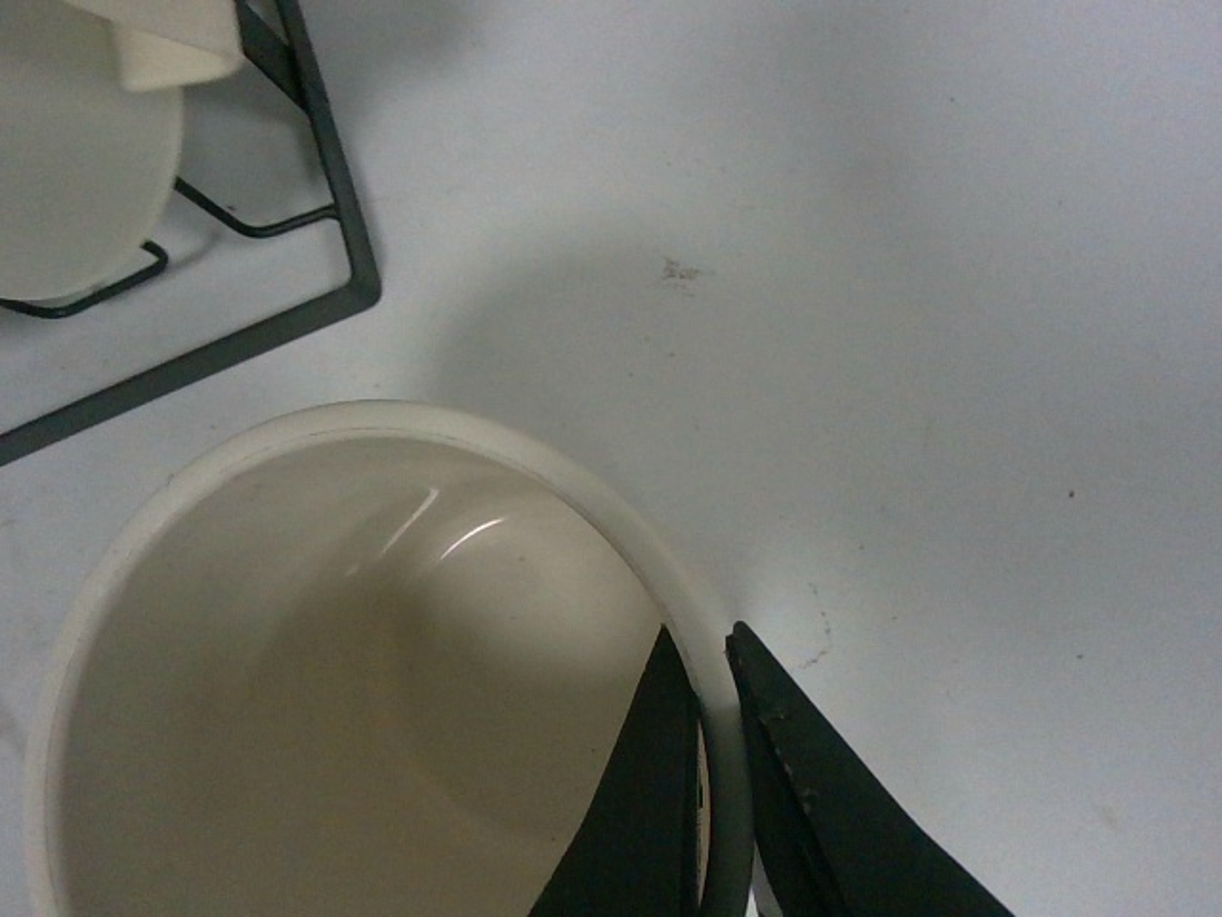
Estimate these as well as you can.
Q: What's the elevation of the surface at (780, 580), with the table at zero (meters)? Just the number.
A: 0.000
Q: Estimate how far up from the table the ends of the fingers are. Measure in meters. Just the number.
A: 0.082
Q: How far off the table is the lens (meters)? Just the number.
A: 0.184
